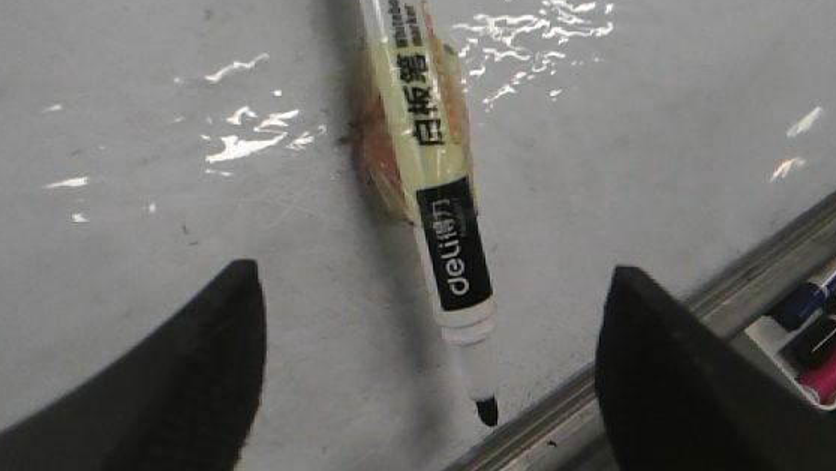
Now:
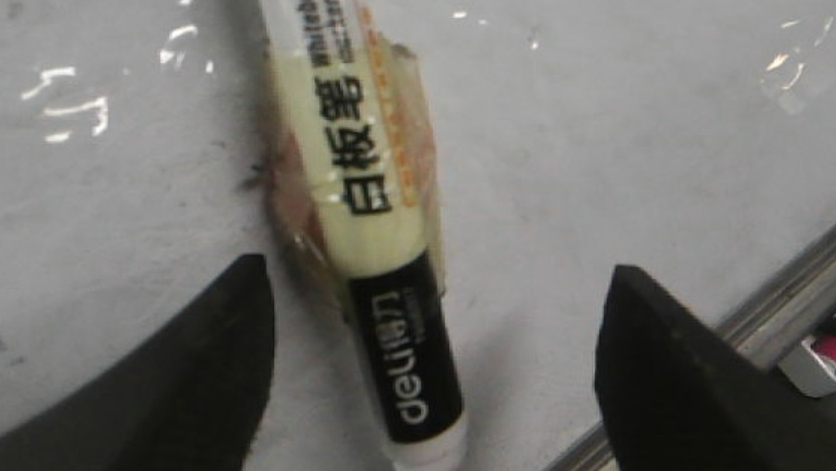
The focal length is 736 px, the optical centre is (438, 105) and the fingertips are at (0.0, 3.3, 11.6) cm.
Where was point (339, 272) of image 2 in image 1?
[408, 187]
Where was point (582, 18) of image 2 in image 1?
[574, 52]
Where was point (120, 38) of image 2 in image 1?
[268, 36]
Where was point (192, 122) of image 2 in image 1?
[308, 95]
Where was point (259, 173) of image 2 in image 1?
[349, 133]
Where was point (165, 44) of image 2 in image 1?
[294, 42]
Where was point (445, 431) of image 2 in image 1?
[480, 303]
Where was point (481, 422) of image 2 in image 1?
[504, 339]
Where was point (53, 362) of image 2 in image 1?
[215, 247]
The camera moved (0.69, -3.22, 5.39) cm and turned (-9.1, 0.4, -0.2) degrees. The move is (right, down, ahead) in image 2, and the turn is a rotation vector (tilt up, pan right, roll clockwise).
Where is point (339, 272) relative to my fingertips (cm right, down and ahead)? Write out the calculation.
In image 1: (408, 187)
Lens distortion: small
With the camera's turn undone = (408, 187) rotated by (9.1, -0.4, 0.2) degrees = (403, 70)
Disparity in y = 70 - 272 = -202 px
Pixels from centre = 70 - 105 = -35 px
Depth = (focal length × move down - pixels from centre × move ahead) / disparity = (736 × (-3.22) - (-35) × 5.39) / (-202) = (-2369.92 - (-188.65)) / (-202) = -2181.27 / (-202) = 10.8 cm
Right of the camera = (x - centre x) × depth / focal length = (339 - 438) × 10.8 / 736 = -1.5 cm
Down from the camera = (y - centre y) × depth / focal length = (272 - 105) × 10.8 / 736 = 2.5 cm
From the fingertips = (right, down, depth) - fingertips = (-1.5, 2.5, 10.8) - (0.0, 3.3, 11.6) = (-1.5, -0.8, -0.8) cm
Between the fingers? maybe
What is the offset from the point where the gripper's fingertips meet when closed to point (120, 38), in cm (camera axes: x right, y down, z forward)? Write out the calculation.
In image 1: (268, 36)
Lens distortion: small
With the camera's turn undone = (268, 36) rotated by (9.1, -0.4, 0.2) degrees = (258, -86)
Disparity in x = 258 - 120 = 138 px
Pixels from centre = 258 - 438 = -180 px
Depth = (focal length × move right - pixels from centre × move ahead) / disparity = (736 × 0.69 - (-180) × 5.39) / 138 = (507.84 - (-970.2)) / 138 = 1478.04 / 138 = 10.7 cm
Right of the camera = (x - centre x) × depth / focal length = (120 - 438) × 10.7 / 736 = -4.6 cm
Down from the camera = (y - centre y) × depth / focal length = (38 - 105) × 10.7 / 736 = -1.0 cm
From the fingertips = (right, down, depth) - fingertips = (-4.6, -1.0, 10.7) - (0.0, 3.3, 11.6) = (-4.6, -4.3, -0.9) cm
Between the fingers? no
